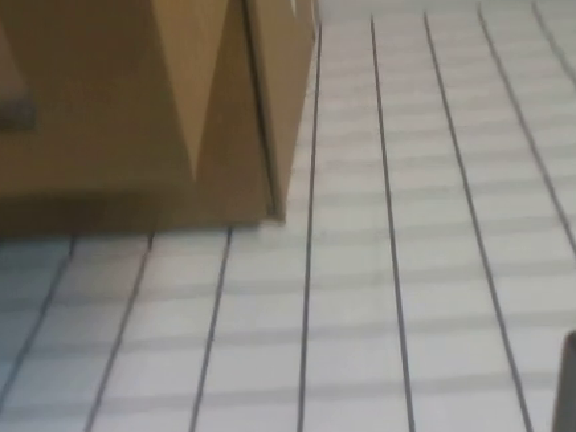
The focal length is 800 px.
Depth to the surface at (330, 80), please. (in centimetres) Roughly is fine.
Answer:
approximately 69 cm
does the camera sit more than 100 cm from the surface at (121, 293)
True or false?
Answer:
false
In this picture, how far from the camera is the surface at (268, 84)? (in centimetres) Roughly is fine.
Answer:
approximately 46 cm
Is the surface at (232, 408) out past 81 cm from the camera? True or false?
Answer:
false
